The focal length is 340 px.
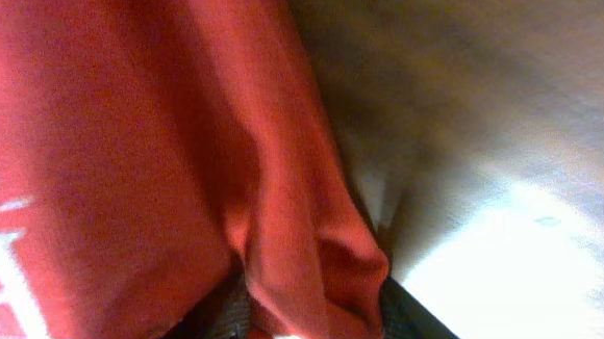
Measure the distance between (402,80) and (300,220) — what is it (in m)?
0.040

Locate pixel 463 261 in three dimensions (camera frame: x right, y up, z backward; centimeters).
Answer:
(4.2, -2.4, -8.7)

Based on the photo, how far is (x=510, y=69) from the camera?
64mm

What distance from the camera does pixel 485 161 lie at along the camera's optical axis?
0.241 feet

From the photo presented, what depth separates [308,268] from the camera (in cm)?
8.7

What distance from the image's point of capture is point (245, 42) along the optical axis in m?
0.070

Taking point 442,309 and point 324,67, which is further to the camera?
point 442,309

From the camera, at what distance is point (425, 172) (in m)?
0.078

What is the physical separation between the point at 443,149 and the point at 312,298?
0.051 meters

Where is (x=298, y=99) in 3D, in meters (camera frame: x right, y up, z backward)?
(-0.001, 0.016, -0.076)

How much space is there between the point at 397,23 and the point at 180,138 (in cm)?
5.7

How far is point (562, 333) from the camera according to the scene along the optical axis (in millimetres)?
89

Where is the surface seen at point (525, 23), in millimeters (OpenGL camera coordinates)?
(41, 27, -60)

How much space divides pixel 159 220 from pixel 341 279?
5.1cm

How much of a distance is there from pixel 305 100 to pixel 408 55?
0.024m

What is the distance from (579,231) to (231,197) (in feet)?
0.273

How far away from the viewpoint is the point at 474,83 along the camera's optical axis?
0.067 meters

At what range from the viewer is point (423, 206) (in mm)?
82

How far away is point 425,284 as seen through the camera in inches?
3.66
